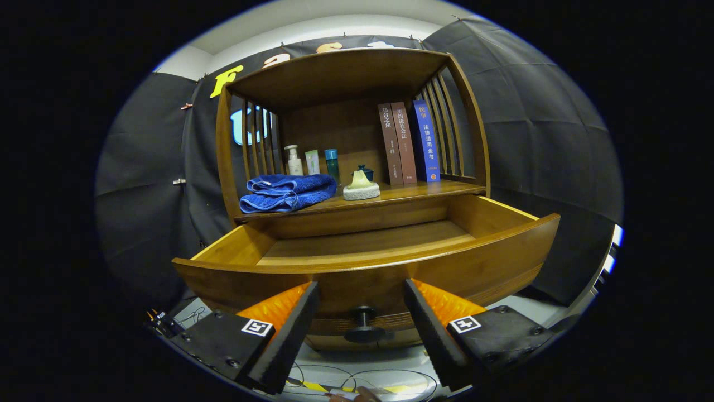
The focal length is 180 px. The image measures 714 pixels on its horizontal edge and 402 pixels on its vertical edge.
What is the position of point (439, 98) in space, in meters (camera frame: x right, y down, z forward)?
(0.218, -0.350, 0.383)

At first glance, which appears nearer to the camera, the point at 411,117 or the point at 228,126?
the point at 228,126

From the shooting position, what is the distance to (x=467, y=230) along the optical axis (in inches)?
14.41

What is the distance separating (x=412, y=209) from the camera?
44.0 cm

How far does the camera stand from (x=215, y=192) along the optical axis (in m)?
0.924

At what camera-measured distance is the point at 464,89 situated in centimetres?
24.5

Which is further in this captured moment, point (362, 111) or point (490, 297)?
point (362, 111)

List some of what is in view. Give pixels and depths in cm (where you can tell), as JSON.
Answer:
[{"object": "white pump bottle", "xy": [293, 161], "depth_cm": 54.4}, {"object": "countertop", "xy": [424, 191]}, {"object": "folded blue towel", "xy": [287, 192], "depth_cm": 33.7}, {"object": "teal bottle", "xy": [332, 163], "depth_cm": 54.9}, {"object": "wooden drawer", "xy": [479, 262], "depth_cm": 13.1}]

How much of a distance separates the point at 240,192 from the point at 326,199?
2.856 ft

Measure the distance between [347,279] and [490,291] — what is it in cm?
15.5

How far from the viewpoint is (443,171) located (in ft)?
1.645

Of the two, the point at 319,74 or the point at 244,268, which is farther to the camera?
the point at 319,74

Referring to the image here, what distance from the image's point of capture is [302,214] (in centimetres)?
32.1

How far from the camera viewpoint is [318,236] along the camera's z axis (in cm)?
46.7

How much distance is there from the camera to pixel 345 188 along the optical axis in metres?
0.377

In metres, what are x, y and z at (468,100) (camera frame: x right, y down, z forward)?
(0.217, -0.250, 0.255)

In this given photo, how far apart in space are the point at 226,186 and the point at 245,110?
25.3cm
